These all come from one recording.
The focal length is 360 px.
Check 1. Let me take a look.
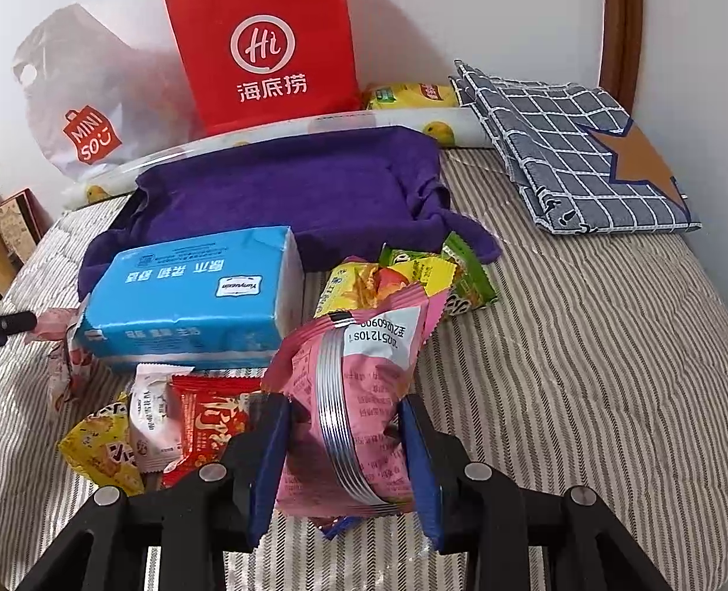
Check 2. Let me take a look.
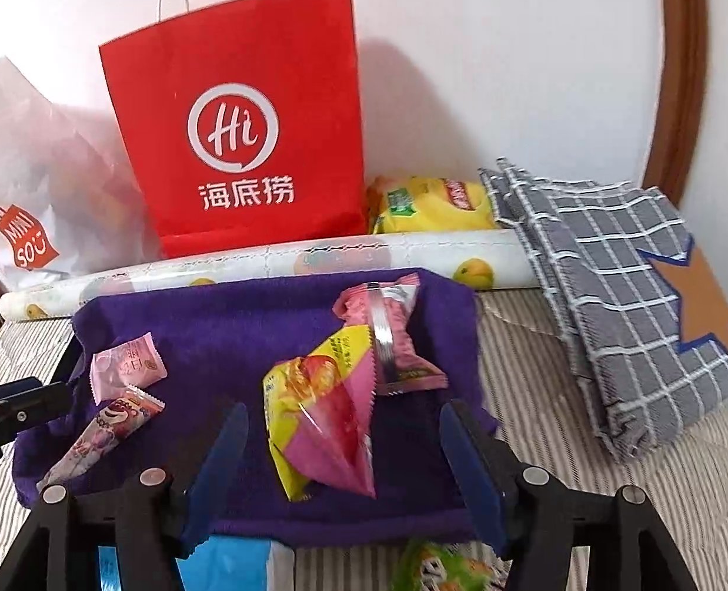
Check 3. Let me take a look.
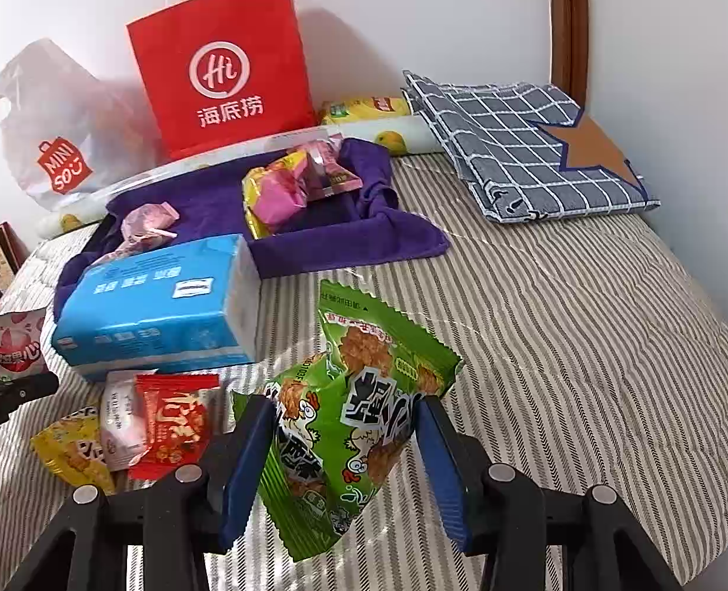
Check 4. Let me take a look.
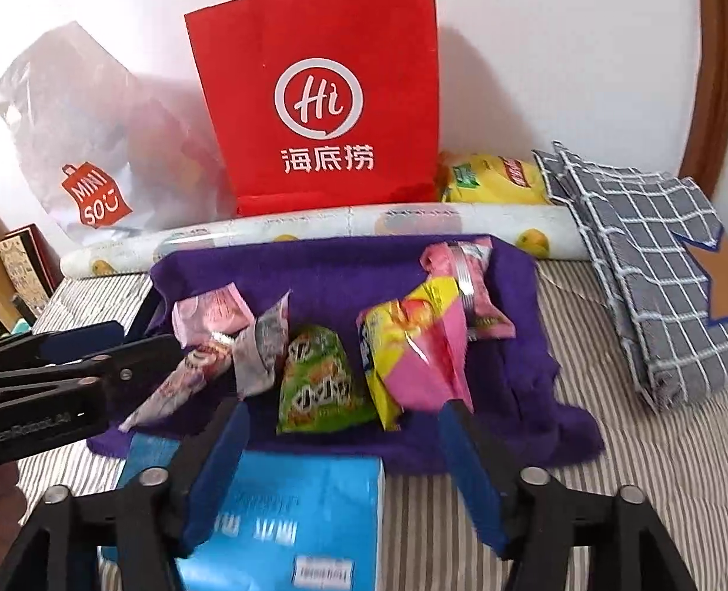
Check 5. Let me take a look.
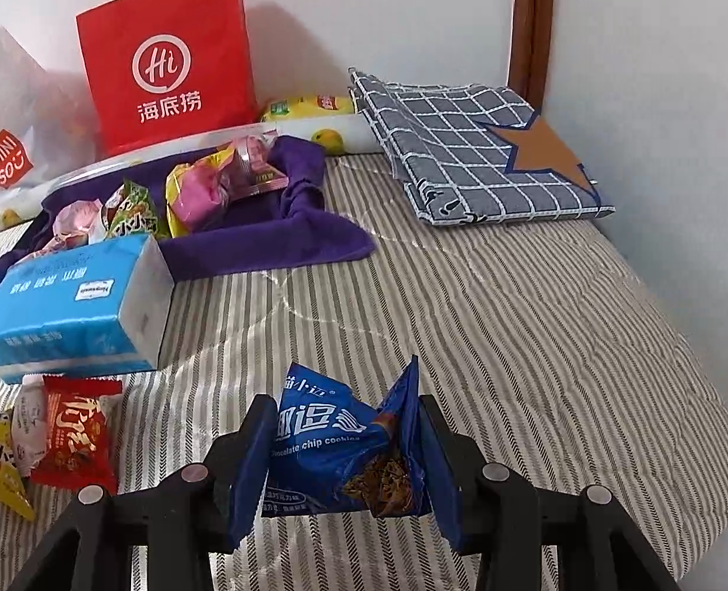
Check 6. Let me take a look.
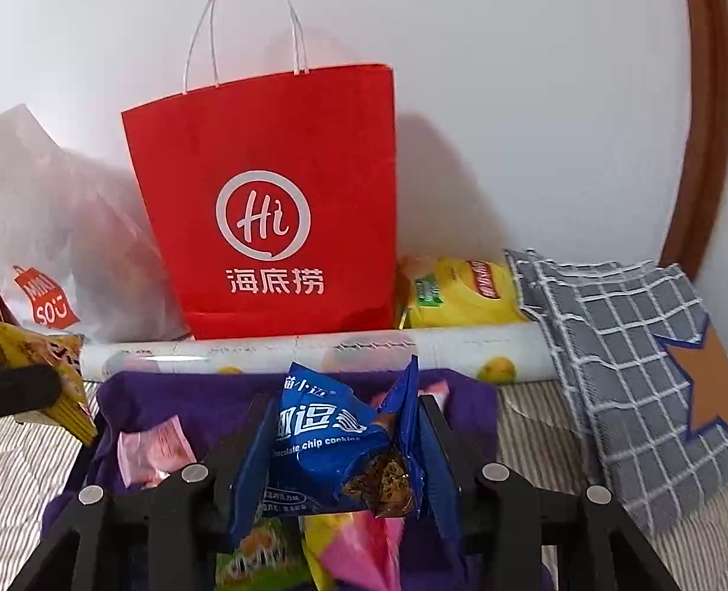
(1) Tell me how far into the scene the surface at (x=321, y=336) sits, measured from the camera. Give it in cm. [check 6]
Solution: 32.8 cm
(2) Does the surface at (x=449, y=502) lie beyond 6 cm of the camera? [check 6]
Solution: yes
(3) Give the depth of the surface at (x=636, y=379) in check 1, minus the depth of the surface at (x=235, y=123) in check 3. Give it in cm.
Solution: -24.5 cm
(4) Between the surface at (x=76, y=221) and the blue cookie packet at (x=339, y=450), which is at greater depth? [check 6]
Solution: the surface at (x=76, y=221)
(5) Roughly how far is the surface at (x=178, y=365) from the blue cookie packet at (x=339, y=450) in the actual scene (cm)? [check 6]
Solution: 27.1 cm
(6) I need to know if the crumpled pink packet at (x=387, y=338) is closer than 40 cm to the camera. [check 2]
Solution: yes
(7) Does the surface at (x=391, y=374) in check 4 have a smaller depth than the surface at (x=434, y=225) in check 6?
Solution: yes
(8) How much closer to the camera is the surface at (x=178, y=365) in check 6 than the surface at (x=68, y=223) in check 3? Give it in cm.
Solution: 10.9 cm
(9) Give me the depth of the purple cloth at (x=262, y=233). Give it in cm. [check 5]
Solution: 25.4 cm
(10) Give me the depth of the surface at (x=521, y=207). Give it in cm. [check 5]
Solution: 32.2 cm
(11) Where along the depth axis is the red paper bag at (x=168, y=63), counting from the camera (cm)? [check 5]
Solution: 34.3 cm
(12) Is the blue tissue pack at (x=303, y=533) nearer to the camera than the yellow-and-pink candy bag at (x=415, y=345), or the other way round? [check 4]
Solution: the blue tissue pack
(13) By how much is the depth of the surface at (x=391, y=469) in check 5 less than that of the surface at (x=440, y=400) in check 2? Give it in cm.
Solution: 13.2 cm
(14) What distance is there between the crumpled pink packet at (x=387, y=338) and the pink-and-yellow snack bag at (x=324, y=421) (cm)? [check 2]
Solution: 7.2 cm
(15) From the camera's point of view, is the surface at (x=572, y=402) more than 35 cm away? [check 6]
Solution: no
